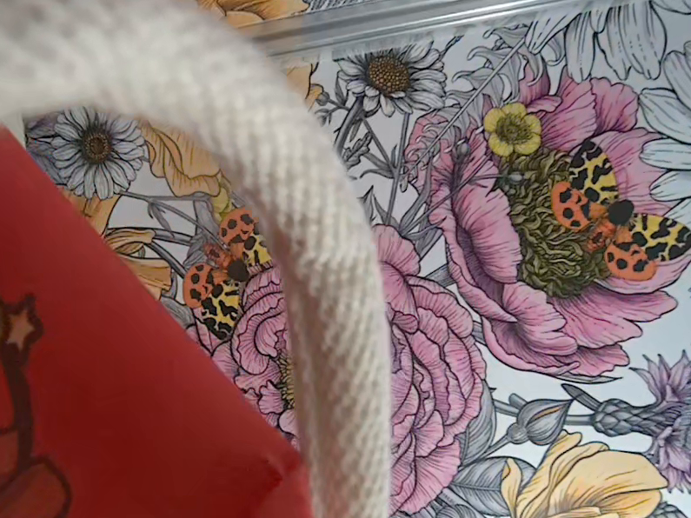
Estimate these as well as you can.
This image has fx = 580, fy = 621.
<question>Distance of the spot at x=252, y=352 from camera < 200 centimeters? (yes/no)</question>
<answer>yes</answer>
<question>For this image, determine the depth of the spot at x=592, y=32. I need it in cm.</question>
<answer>roughly 76.5 centimeters</answer>
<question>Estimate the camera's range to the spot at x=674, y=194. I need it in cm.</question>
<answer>roughly 76.3 centimeters</answer>
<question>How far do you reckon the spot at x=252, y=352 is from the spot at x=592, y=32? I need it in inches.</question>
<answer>roughly 20.5 inches</answer>
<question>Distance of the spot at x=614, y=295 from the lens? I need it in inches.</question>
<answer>roughly 29.5 inches</answer>
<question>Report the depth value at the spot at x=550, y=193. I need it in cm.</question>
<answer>roughly 75.1 centimeters</answer>
